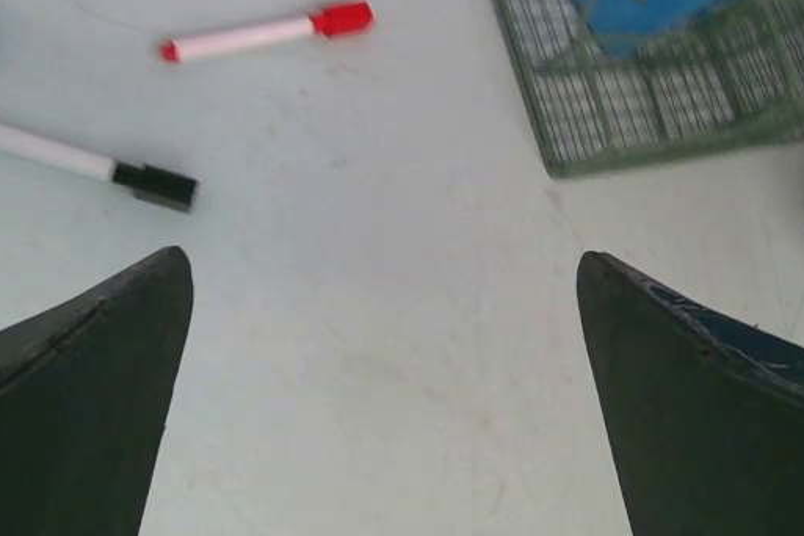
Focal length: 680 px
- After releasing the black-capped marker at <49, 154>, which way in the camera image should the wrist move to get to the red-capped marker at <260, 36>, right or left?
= right
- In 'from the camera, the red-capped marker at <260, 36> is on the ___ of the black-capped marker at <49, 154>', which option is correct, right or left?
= right
